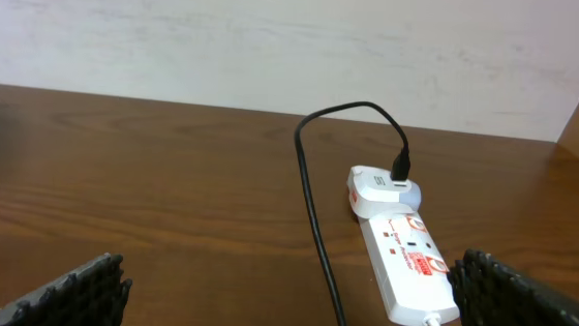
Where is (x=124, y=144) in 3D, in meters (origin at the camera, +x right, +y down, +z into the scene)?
(-0.232, -0.026, 0.466)

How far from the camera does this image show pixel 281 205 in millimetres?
387

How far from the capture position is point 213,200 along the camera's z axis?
15.00 inches

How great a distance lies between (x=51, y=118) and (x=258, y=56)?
0.344 metres

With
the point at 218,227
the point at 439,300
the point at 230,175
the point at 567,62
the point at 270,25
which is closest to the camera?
the point at 439,300

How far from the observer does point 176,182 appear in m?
0.403

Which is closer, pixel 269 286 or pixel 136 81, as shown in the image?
pixel 269 286

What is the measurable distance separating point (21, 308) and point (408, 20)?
0.607 meters

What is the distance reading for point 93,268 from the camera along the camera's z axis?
0.275ft

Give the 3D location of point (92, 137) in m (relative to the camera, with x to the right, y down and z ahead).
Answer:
(-0.283, -0.037, 0.473)

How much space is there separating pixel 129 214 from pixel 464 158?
19.88 inches

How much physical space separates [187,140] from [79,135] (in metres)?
0.154

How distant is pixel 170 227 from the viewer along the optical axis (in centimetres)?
33.8

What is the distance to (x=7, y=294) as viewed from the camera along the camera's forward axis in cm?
25.5

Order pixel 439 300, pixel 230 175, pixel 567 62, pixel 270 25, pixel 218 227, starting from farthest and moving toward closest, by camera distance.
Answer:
pixel 567 62 > pixel 270 25 > pixel 230 175 > pixel 218 227 > pixel 439 300

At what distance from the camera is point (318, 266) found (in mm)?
315

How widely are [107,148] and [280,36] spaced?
321 millimetres

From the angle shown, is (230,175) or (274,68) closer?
(230,175)

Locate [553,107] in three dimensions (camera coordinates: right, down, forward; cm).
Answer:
(49.7, -10.5, 63.8)

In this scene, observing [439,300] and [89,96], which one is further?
[89,96]

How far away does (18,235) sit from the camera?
12.00 inches

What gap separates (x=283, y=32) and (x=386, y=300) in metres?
0.437

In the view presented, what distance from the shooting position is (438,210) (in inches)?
16.69
